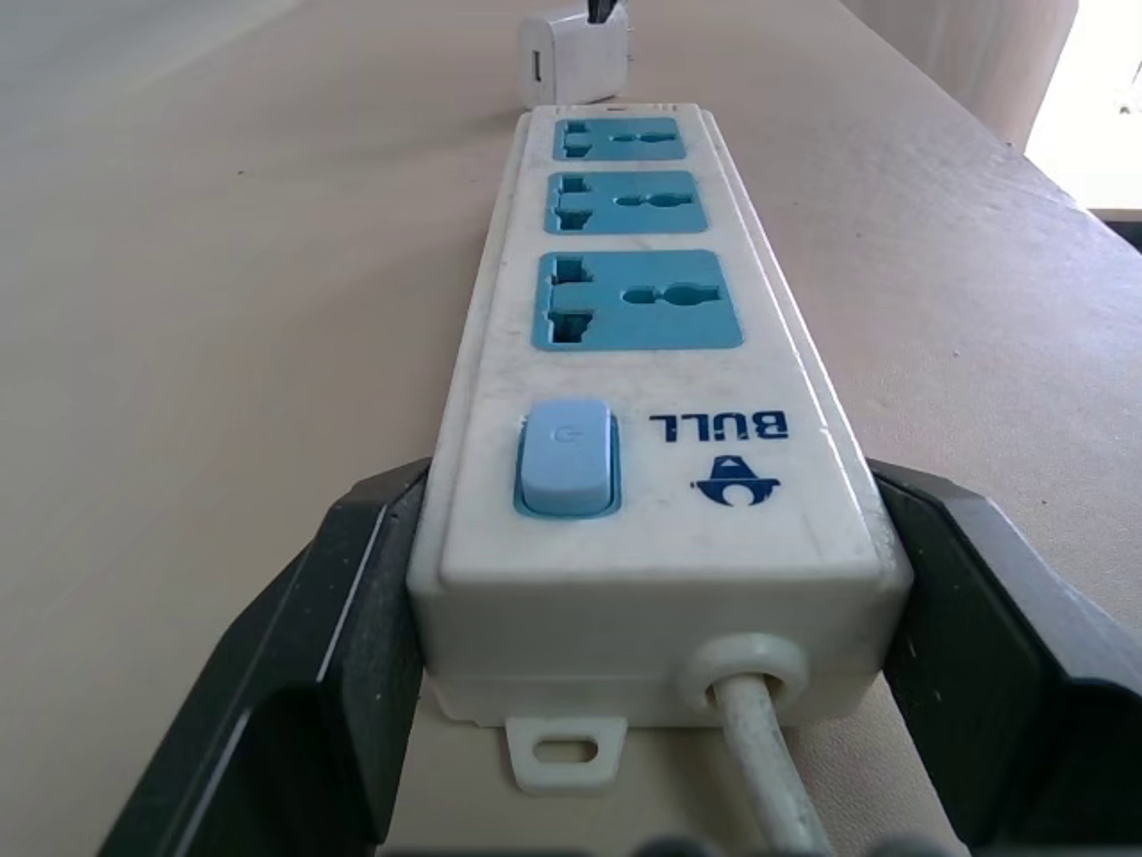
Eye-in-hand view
> If the rule is 'grab the power strip unless it is closer to the camera than the white charger', should the power strip be grabbed?
no
> After applying np.flipud to the image, which would appear lower, the switch or the white charger?
the white charger
